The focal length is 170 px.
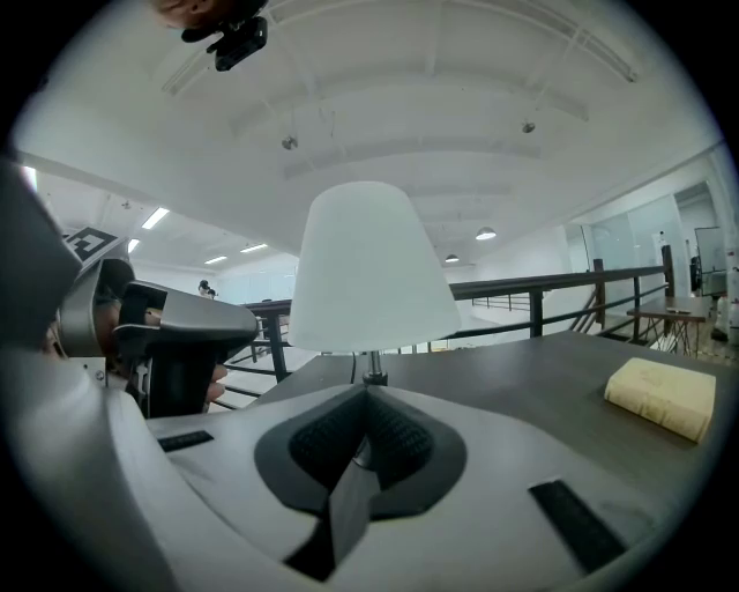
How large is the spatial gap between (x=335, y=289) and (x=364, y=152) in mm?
3461

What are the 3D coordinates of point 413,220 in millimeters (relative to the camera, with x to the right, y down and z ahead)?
(49, -83, 182)

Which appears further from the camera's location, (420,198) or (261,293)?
(261,293)

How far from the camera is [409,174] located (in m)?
3.107

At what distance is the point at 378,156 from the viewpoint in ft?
8.749

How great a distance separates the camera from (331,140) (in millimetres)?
2235

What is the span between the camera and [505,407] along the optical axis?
25.8 centimetres

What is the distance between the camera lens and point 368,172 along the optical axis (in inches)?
120.52

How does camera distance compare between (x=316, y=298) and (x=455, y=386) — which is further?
(x=455, y=386)

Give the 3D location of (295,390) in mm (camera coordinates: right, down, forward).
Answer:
(-207, 265, 429)

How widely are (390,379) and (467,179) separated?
4.400 metres

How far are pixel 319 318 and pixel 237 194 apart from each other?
317.6cm

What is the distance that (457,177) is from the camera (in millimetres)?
3126

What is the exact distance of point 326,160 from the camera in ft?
8.638

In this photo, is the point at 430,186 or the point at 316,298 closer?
the point at 316,298

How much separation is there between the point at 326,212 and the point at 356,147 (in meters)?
3.310

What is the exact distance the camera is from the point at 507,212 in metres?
3.764

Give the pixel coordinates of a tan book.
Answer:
[664,397]

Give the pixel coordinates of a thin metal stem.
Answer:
(374, 365)

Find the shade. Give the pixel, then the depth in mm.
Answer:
(370, 269), 152 mm
